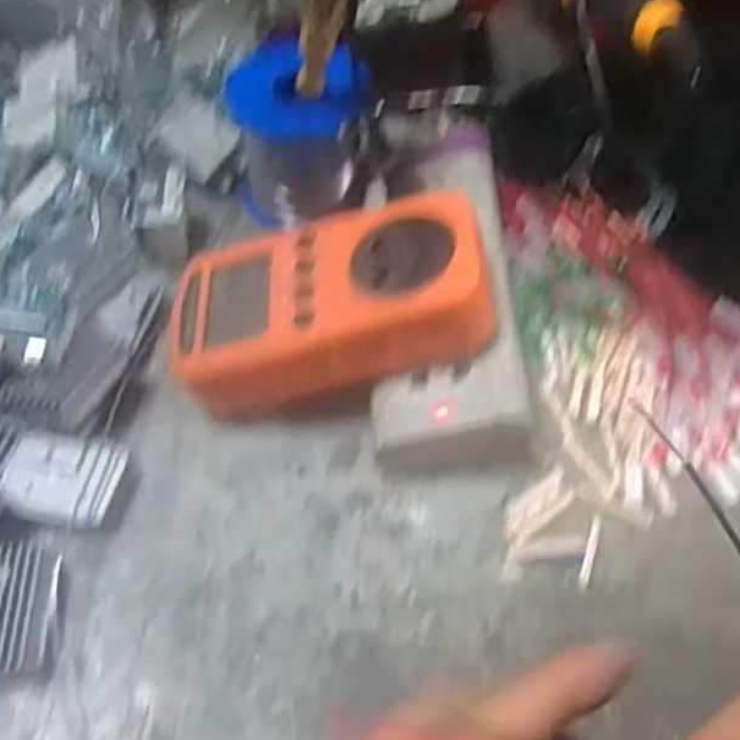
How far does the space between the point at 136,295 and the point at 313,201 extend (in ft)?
0.340

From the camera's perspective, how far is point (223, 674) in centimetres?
29.3

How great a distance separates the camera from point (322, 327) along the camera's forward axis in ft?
1.046

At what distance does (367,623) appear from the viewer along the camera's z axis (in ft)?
0.993

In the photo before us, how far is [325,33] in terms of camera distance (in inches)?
13.46

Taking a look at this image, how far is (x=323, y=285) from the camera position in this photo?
32.8 cm

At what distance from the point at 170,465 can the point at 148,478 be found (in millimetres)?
11

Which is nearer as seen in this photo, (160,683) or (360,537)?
(160,683)

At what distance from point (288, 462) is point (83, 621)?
0.321 ft

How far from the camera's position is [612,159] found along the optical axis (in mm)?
397

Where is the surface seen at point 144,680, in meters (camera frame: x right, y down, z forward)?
(-0.079, 0.110, 0.293)

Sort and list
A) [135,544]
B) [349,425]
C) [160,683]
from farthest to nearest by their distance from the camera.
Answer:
[349,425] > [135,544] > [160,683]

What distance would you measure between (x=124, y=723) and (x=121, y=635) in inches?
1.23

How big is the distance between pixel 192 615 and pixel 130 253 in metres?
0.173

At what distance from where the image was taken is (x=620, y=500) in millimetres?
328

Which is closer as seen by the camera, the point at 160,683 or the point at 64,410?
the point at 160,683

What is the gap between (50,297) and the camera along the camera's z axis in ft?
1.116

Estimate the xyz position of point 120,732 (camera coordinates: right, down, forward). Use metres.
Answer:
(-0.085, 0.124, 0.282)

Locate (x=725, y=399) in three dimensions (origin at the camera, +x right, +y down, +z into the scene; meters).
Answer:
(0.149, 0.013, 0.349)

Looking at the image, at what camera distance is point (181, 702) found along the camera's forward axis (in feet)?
0.943

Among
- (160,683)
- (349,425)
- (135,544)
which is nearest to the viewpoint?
(160,683)

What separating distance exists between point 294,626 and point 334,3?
0.236 metres
